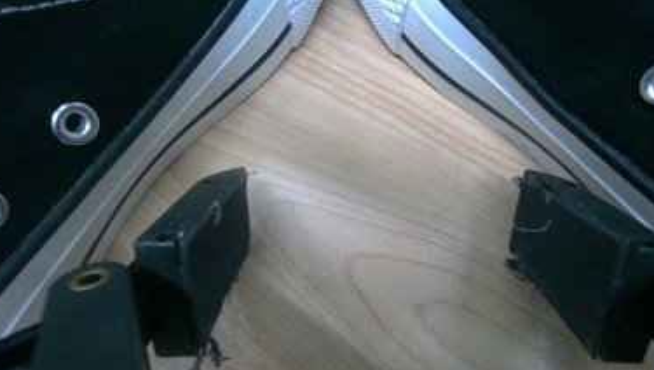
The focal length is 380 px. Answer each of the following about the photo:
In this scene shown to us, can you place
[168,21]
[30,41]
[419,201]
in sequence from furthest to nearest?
1. [419,201]
2. [168,21]
3. [30,41]

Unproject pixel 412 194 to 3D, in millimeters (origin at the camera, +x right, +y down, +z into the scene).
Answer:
(25, 3, 111)

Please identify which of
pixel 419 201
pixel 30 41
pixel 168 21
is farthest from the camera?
pixel 419 201

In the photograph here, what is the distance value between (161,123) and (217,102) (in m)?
0.023

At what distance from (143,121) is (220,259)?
0.039m

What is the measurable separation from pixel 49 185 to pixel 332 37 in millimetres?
104

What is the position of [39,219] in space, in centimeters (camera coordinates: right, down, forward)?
(-5.5, 0.7, 7.5)

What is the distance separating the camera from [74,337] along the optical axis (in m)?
0.051

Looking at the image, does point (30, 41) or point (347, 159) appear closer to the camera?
point (30, 41)

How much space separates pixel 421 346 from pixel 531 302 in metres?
0.031

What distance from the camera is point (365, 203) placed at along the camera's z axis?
0.111 metres

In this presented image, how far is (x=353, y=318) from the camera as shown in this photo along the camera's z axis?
9.6 centimetres

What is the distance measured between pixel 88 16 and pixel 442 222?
0.096 metres

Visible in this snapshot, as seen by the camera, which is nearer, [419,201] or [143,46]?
[143,46]

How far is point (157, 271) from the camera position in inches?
2.55

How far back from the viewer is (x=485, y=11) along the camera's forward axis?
95 millimetres

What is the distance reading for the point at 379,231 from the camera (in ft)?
0.350

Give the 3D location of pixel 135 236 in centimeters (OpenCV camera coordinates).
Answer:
(-5.4, 1.4, 10.9)

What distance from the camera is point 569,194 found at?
75 mm

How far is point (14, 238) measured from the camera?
7.2cm

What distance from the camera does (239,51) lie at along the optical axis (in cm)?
10.9

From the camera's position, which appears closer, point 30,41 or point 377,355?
point 30,41

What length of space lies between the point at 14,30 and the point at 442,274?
0.339ft
